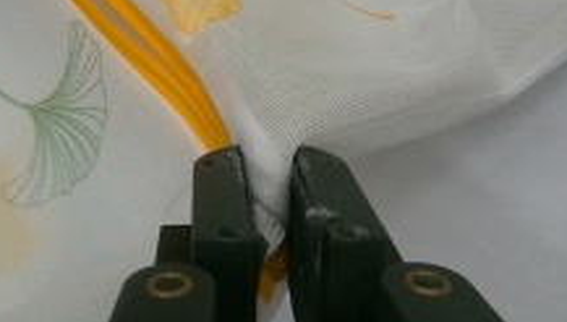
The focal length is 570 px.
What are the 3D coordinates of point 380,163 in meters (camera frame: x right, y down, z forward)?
(0.026, 0.001, 0.156)

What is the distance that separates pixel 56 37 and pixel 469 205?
135mm

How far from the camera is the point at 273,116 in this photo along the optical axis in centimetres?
10.8

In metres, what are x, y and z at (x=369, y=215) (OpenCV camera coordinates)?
(0.012, 0.008, 0.082)

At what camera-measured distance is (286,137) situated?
4.15 inches

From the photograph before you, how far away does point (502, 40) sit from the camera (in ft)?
0.482

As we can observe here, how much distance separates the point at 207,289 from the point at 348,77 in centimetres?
6.7

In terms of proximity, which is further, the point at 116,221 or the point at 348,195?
the point at 116,221

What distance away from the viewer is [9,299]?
15.6cm

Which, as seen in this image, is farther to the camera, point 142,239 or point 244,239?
point 142,239

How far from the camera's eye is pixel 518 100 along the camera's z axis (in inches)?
6.04

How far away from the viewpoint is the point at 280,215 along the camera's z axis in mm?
99

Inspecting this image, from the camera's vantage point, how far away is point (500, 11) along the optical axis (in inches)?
5.89

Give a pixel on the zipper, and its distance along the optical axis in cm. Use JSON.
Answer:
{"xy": [111, 22], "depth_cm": 17.3}

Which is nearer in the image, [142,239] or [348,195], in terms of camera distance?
[348,195]

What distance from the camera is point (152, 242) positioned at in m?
0.148

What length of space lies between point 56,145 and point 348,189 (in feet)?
0.367
